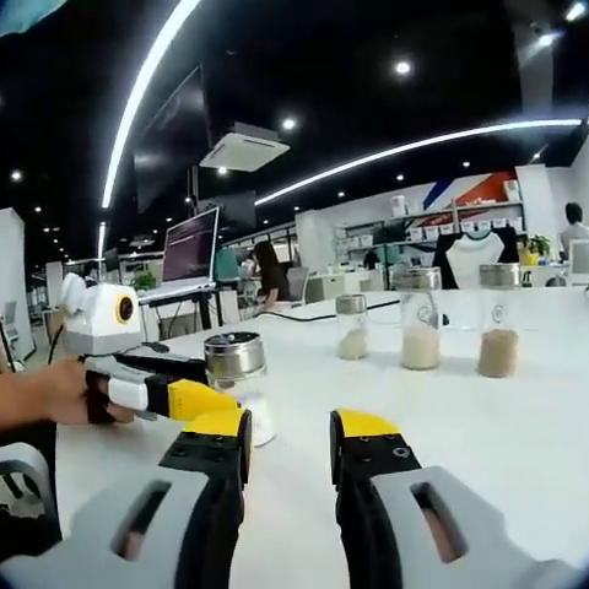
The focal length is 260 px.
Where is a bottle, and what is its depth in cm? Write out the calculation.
Position in the image: (349, 306)
Opposite edges: (350, 294), (353, 358)
Size in the image = √((353 - 350)² + (358 - 294)²) = 64 px
Actual size ≈ 9.1 cm
Distance from the camera = focal length · actual size / size in the image = 260 · 9.1 / 64 = 37.0 cm
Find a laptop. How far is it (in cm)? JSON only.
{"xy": [190, 239], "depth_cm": 84.5}
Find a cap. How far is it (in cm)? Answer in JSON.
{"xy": [234, 355], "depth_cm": 17.3}
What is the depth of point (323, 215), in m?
6.096
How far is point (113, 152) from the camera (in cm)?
217.3
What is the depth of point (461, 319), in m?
0.469
